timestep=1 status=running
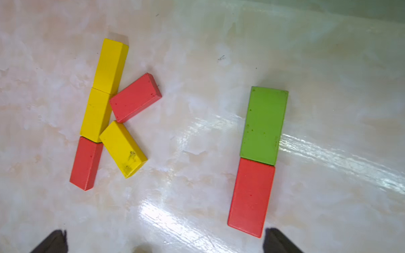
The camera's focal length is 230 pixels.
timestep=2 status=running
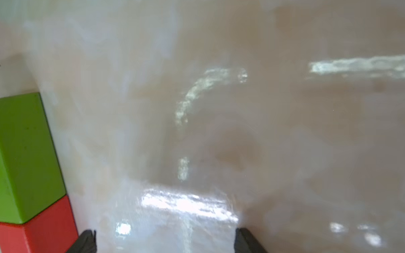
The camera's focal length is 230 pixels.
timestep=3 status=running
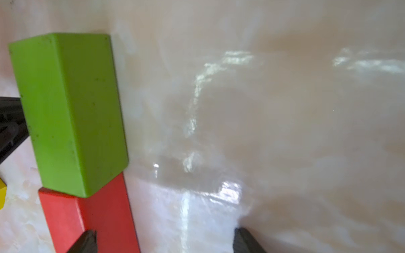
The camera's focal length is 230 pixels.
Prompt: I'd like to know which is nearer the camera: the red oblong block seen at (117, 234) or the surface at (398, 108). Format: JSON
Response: {"value": "surface at (398, 108)"}

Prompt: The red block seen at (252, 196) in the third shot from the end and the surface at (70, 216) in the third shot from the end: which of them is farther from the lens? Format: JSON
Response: {"value": "surface at (70, 216) in the third shot from the end"}

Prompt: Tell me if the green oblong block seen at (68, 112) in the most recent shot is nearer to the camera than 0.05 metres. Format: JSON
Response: {"value": false}

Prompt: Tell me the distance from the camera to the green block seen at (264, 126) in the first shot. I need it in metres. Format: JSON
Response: {"value_m": 0.210}

